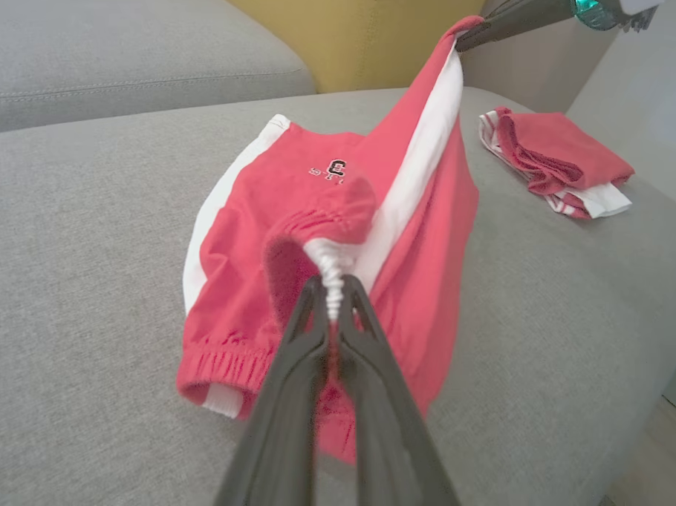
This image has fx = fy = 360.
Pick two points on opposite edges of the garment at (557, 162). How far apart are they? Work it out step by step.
Real span ~ 19.3 cm
Edges: (490, 111), (622, 211)
Span in the image = sqrt((622 - 490)**2 + (211 - 111)**2) = 166 px
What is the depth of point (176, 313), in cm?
20.9
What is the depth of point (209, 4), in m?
0.731
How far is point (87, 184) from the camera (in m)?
0.268
